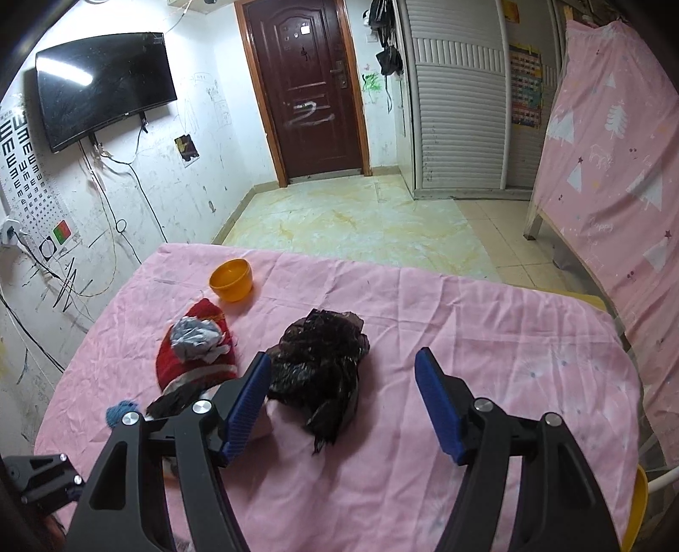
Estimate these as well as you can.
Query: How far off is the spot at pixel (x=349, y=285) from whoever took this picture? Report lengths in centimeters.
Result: The depth is 21.1 cm.
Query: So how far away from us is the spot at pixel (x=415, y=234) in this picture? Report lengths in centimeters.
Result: Maybe 153.1 cm.
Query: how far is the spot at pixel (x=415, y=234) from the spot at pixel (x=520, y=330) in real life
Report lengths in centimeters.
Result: Estimated: 146.4 cm.
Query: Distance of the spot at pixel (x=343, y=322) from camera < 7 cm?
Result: no
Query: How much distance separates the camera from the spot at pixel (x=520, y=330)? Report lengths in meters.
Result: About 0.154 m.
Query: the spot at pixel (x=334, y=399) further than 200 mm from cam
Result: no
